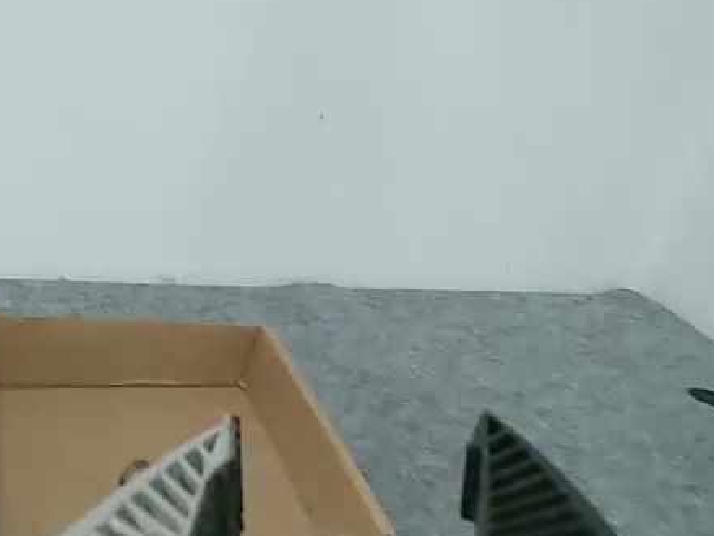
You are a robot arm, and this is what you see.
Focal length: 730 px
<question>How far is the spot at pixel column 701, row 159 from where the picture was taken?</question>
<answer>775 mm</answer>
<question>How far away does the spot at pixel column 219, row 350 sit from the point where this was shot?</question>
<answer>429 mm</answer>
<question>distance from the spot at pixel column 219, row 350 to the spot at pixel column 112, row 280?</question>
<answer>169 mm</answer>
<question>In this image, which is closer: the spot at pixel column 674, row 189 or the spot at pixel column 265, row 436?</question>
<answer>the spot at pixel column 265, row 436</answer>
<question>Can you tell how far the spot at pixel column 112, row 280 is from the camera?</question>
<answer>555 mm</answer>
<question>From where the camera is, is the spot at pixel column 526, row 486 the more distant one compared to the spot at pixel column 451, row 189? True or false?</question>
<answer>false</answer>
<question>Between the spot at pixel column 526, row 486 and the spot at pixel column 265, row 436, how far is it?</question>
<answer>319 mm</answer>
